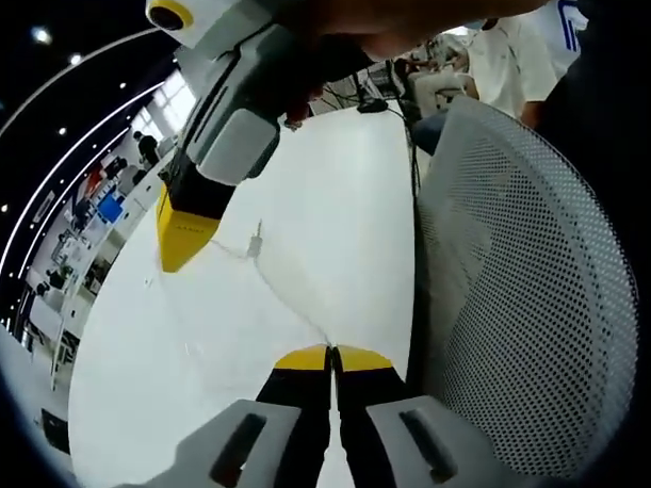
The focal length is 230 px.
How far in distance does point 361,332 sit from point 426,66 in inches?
95.72

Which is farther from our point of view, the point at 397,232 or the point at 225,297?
the point at 225,297

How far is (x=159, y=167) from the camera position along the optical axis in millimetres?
1970

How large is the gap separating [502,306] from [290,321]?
8.76 inches

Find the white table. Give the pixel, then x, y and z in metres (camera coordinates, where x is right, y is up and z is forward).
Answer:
(335, 198), at (0.016, 0.076, 0.376)

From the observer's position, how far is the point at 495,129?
13.8 centimetres

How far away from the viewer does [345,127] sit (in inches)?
22.80

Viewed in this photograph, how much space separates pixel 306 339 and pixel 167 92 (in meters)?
5.968

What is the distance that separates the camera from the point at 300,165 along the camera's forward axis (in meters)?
0.504

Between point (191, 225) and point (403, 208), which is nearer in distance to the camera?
point (191, 225)

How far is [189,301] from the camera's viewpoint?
1.130ft

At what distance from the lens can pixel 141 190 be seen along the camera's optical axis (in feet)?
5.772

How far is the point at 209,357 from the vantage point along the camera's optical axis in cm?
25.6

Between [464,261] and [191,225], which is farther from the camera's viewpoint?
[464,261]

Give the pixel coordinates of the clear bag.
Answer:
[254, 264]

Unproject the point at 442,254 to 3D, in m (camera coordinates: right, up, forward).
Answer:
(0.127, -0.011, 0.223)

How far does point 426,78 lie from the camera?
1.560 metres

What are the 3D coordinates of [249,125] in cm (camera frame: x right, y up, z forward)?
(-2.7, 4.2, 7.0)

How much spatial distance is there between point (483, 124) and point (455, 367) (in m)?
0.228
